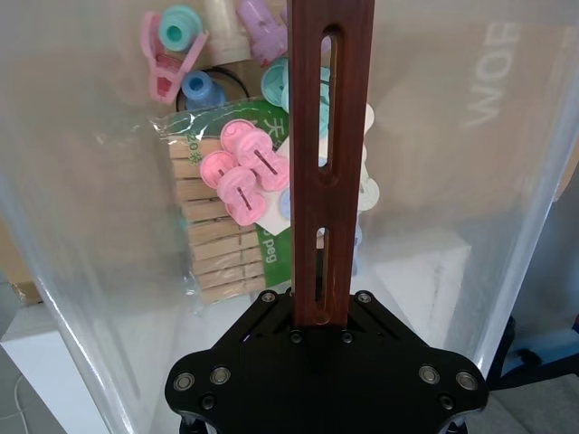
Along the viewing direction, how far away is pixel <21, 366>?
34.6 centimetres
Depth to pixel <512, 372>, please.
160.1 centimetres
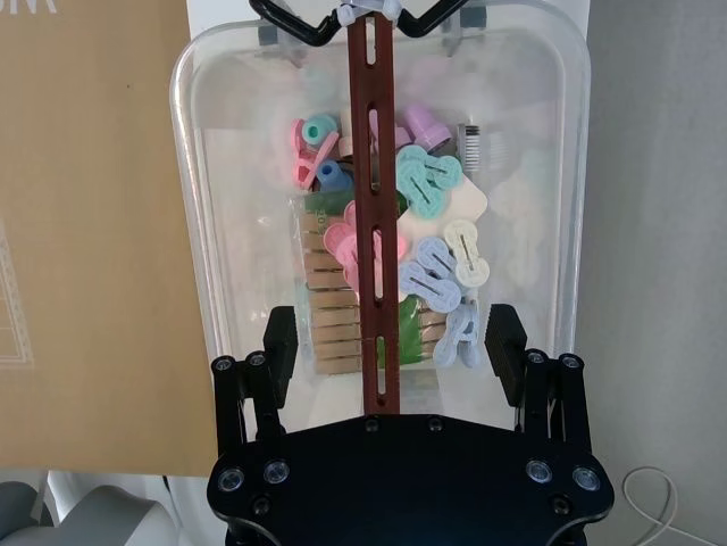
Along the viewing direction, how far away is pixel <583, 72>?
19.5 centimetres
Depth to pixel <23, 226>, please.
44.0 centimetres
